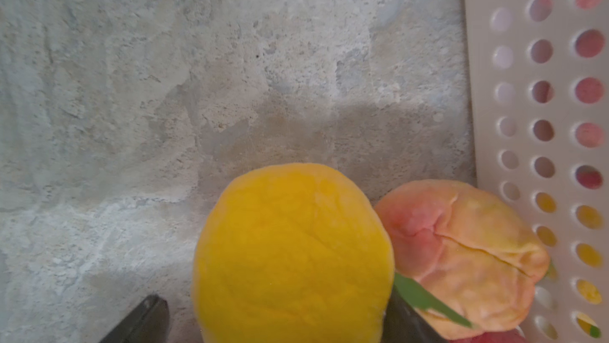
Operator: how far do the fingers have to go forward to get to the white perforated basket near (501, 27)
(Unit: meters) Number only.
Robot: 0.066
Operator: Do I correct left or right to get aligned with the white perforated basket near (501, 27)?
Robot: right
